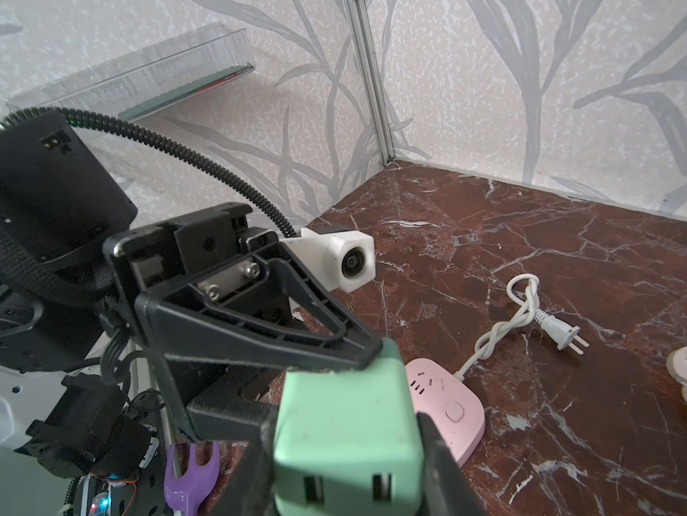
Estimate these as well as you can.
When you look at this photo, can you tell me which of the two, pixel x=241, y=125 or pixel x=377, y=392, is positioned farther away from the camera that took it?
Pixel x=241, y=125.

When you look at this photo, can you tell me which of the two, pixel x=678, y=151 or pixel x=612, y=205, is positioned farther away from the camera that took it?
Pixel x=612, y=205.

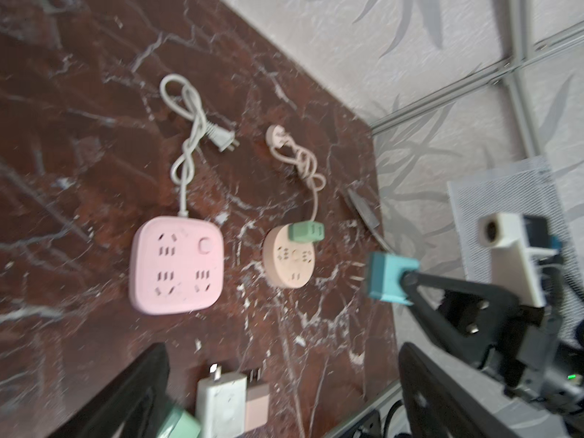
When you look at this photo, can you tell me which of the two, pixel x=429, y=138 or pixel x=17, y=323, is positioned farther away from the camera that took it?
Pixel x=429, y=138.

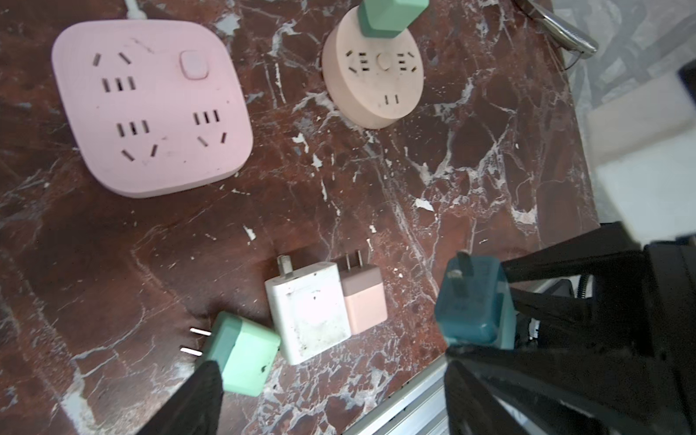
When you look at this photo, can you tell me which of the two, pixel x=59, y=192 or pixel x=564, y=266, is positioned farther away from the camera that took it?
Pixel x=59, y=192.

